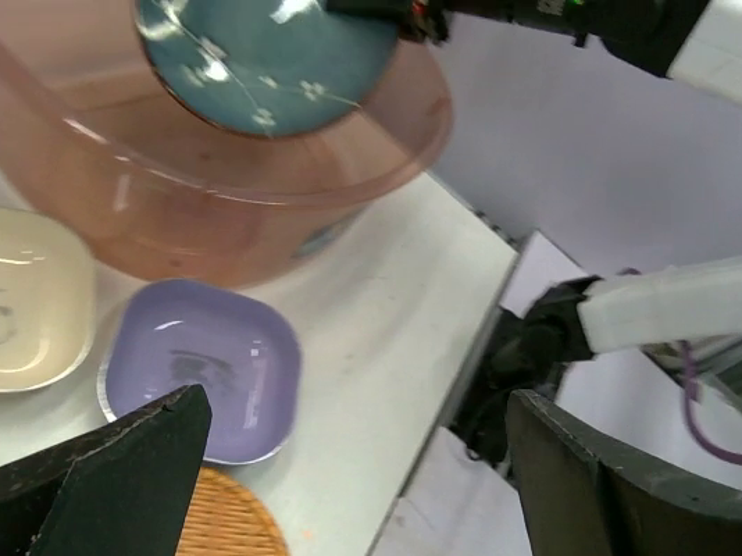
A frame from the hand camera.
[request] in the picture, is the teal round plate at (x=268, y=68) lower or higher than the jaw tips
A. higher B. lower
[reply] A.
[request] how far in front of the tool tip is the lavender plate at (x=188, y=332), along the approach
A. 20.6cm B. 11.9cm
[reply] A.
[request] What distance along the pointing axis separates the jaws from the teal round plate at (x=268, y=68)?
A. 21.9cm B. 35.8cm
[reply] B.
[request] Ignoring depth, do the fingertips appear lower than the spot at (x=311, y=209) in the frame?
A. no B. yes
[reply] B.
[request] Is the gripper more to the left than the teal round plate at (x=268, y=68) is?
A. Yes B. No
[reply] B.
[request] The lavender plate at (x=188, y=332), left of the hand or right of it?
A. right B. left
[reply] B.
